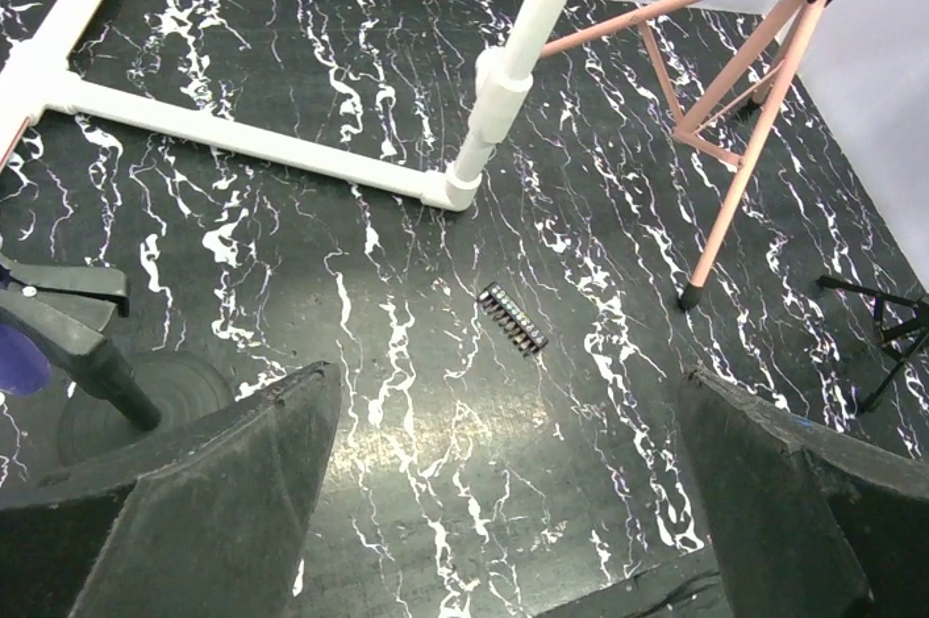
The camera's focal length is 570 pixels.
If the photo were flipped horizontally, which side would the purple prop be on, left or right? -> right
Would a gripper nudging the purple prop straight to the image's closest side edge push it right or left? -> left
